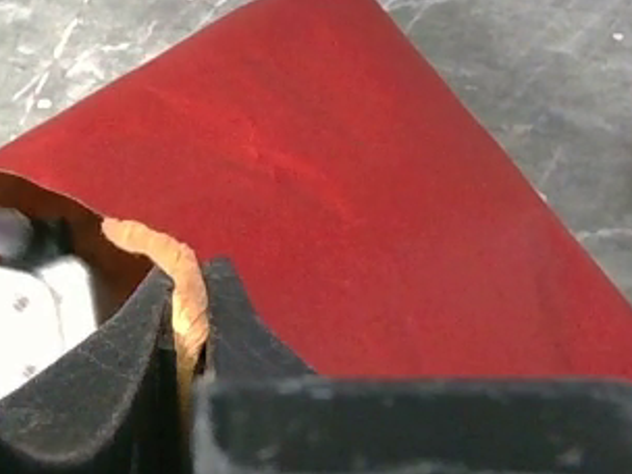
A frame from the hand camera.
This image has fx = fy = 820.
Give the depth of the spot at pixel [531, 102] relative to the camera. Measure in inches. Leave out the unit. 20.1
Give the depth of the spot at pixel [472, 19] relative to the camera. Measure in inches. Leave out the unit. 20.5
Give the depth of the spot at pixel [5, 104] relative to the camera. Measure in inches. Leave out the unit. 20.9
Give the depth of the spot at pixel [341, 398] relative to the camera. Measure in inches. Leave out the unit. 1.5
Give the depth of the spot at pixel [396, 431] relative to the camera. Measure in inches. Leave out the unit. 1.5
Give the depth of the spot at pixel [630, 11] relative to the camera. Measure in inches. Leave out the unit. 20.3
